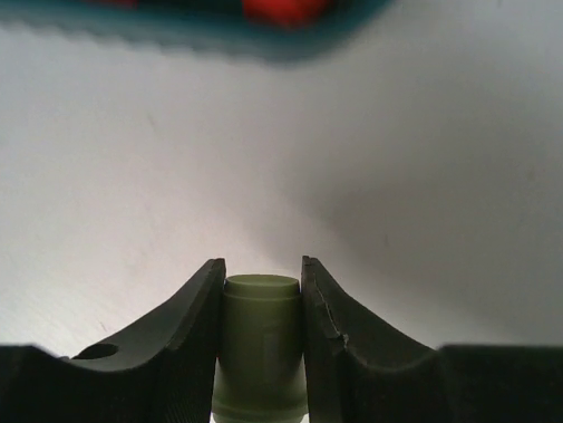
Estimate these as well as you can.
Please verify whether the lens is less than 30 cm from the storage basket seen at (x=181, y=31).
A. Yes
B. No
A. Yes
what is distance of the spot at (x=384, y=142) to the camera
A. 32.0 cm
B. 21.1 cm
B. 21.1 cm
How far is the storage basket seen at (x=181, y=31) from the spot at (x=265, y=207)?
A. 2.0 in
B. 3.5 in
B. 3.5 in
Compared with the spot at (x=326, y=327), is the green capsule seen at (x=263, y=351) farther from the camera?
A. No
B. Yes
B. Yes
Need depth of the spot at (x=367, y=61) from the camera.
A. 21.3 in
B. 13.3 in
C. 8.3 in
C. 8.3 in
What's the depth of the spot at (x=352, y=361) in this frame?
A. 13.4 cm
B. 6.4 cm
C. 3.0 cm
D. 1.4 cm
B. 6.4 cm
